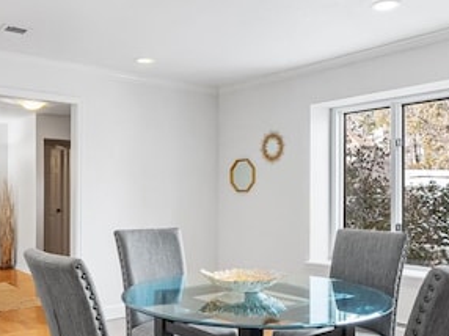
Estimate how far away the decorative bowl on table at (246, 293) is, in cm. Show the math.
Edge pixels: (201, 273), (278, 278)
Actual span ≈ 35.2 cm
Span in pixels = √((278 - 201)² + (278 - 273)²) = 77 px
Focal length ≈ 530 px
Distance from the camera = focal length · actual span / span in pixels = 530 · 35.2 / 77 = 242.3 cm
